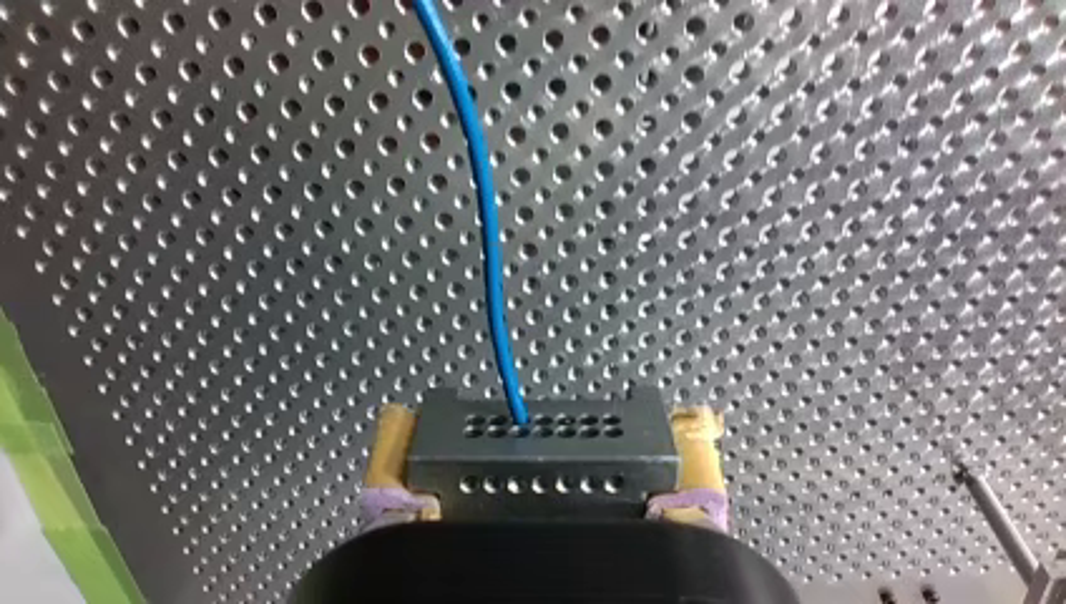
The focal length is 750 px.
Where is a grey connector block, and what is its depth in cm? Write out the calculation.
Position in the image: (579, 464)
Edges: (408, 456), (674, 452)
Size in the image = √((674 − 408)² + (456 − 452)²) = 266 px
True size ≈ 3.9 cm
Distance = focal length × true size ÷ size in the image = 750 × 3.9 ÷ 266 = 11.0 cm
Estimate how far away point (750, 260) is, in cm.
38.6
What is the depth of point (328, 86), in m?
0.34
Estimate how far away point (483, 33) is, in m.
0.32
